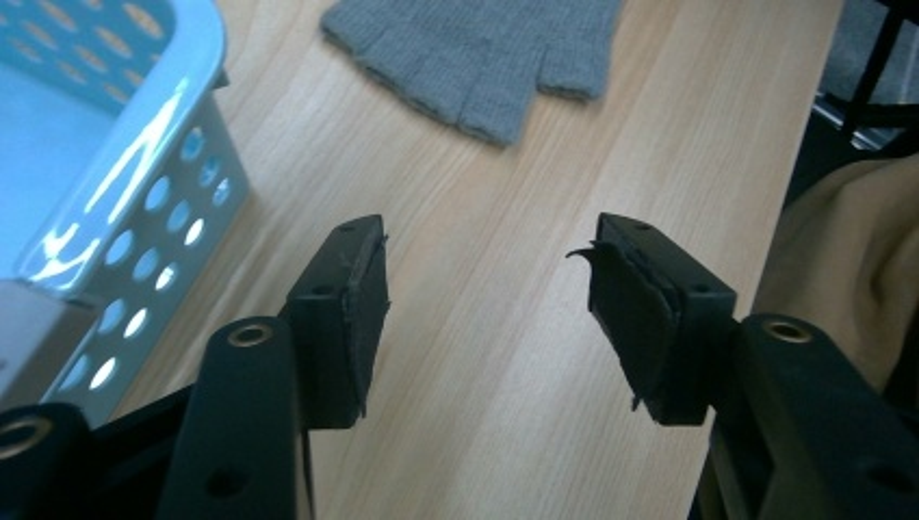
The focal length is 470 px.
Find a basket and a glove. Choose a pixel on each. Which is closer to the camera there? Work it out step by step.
Basket: at (122, 178), depth: about 8.3 cm
Glove: at (464, 55), depth: about 19.4 cm
Compare the depths: 8.3 < 19.4
Closer: basket
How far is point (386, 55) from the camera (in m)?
0.188
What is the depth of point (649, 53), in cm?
22.4
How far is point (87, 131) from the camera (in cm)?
16.2
